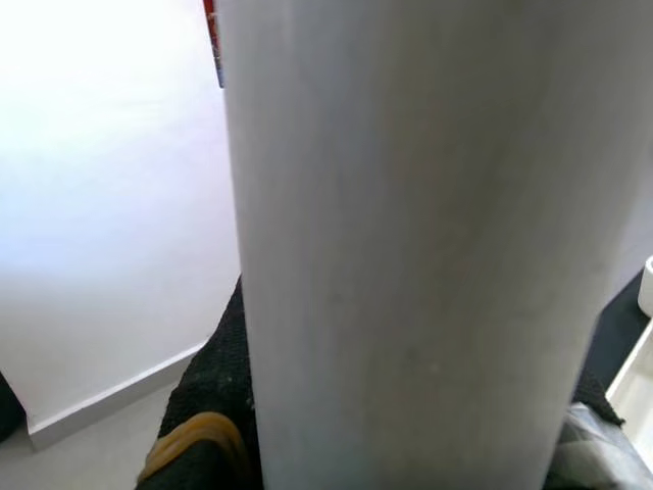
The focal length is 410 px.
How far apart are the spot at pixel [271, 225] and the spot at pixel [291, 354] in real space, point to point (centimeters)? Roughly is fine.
2 centimeters
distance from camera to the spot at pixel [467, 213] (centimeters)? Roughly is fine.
4 centimeters
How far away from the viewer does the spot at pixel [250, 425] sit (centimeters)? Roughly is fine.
6 centimeters
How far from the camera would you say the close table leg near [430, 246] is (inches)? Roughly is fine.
2 inches
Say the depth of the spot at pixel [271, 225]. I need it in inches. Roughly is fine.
2 inches
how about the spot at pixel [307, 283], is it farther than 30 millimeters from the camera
yes
